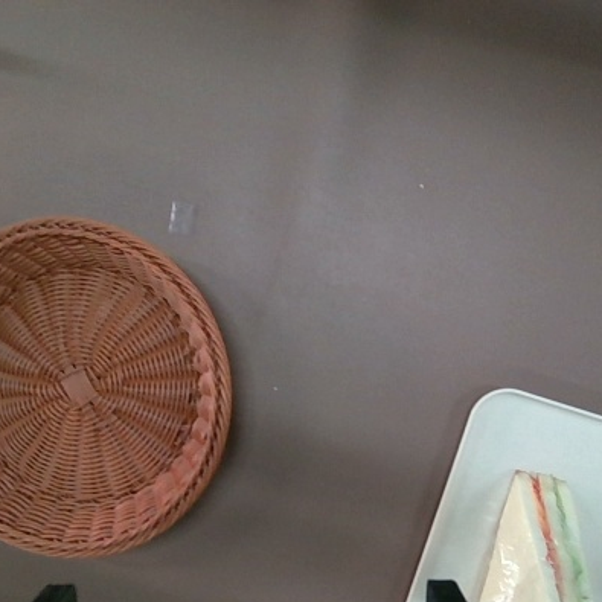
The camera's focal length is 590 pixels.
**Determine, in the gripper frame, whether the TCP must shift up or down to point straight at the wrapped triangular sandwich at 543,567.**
down

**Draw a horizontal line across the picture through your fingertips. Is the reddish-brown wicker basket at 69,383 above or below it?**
above

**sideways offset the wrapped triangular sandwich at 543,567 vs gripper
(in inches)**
right 8.4 inches

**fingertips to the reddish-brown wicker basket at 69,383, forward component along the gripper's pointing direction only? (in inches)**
15.4 inches

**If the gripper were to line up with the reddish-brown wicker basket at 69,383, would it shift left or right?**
left

